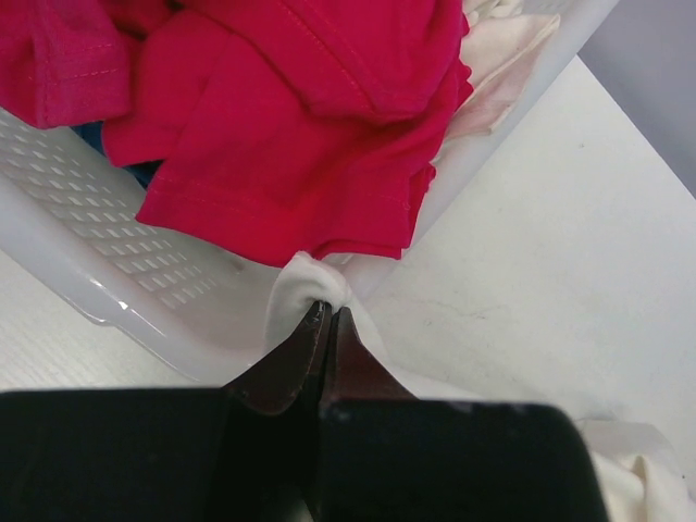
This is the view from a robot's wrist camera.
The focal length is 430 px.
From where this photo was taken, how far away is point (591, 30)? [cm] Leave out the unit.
20.7
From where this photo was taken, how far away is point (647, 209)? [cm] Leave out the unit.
33.4
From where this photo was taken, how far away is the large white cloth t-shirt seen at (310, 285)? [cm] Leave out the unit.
14.7
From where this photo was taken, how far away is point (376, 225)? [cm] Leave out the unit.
14.8
